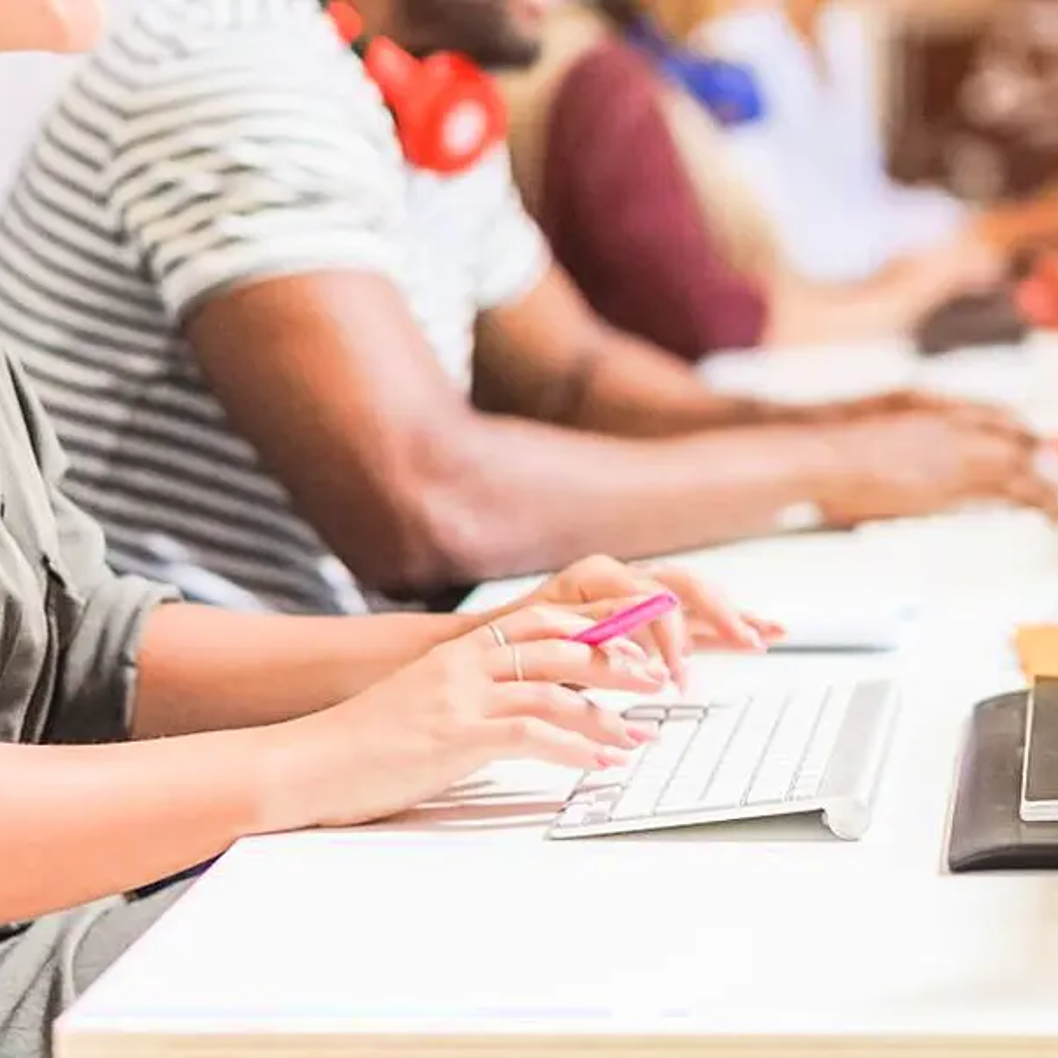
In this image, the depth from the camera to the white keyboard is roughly 146 cm.
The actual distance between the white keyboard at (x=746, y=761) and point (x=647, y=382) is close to 75 cm.
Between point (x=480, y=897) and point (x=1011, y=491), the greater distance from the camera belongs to point (x=1011, y=491).
